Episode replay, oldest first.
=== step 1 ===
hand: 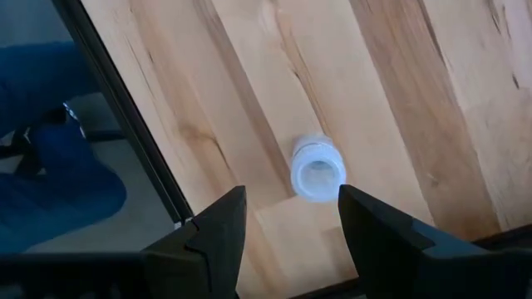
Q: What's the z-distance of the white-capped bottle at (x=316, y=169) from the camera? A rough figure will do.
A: Maybe 6 inches.
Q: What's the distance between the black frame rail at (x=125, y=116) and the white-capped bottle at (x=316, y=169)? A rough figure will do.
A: I get 7 inches.
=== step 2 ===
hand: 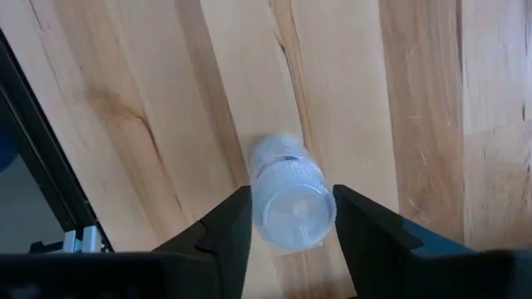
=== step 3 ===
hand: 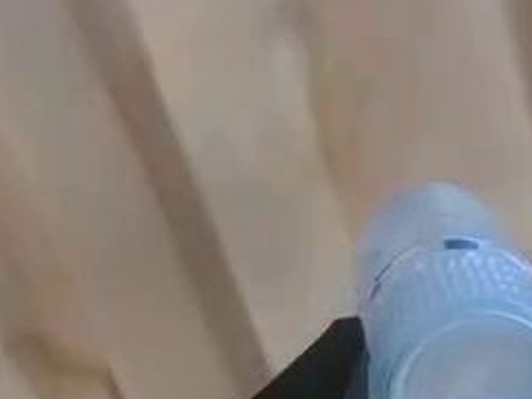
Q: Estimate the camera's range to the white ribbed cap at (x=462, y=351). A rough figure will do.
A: The white ribbed cap at (x=462, y=351) sits about 4 inches away.
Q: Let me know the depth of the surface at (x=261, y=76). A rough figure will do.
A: Maybe 7 inches.
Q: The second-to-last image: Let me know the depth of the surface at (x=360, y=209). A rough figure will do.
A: The camera is 3 inches from the surface at (x=360, y=209).
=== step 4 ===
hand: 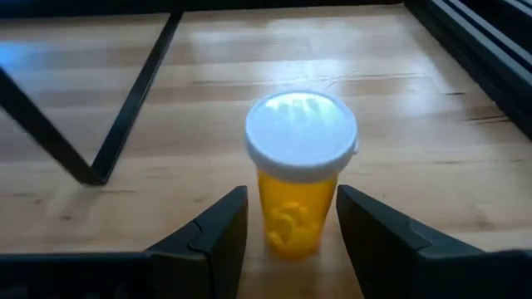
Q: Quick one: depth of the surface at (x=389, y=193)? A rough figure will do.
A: The surface at (x=389, y=193) sits about 5 inches away.
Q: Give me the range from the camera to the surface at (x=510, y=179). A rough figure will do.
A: Somewhere near 5 inches.
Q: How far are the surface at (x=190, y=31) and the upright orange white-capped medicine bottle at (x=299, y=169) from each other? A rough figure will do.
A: 9 inches or so.
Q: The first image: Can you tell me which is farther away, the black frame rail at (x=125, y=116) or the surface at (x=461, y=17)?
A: The farther one is the black frame rail at (x=125, y=116).
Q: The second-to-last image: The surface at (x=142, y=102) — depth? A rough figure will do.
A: That's 8 inches.
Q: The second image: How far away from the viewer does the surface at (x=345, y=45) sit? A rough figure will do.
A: Close to 6 inches.
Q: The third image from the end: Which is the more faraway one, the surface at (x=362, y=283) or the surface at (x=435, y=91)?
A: the surface at (x=435, y=91)
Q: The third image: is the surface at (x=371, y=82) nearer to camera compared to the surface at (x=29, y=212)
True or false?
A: true
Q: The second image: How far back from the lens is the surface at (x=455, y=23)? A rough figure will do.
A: 6 inches or so.
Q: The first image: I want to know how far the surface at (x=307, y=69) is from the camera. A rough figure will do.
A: Close to 8 inches.
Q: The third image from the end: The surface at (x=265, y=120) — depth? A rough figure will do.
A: I'd estimate 6 inches.
